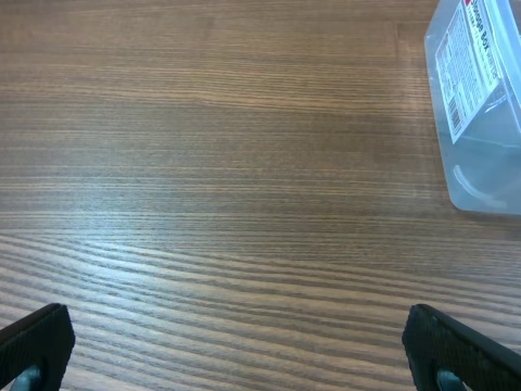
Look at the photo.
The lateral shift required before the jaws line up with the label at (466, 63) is 13.5 cm to the right.
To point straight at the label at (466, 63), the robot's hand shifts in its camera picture up.
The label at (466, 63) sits 21.0 cm from the camera.
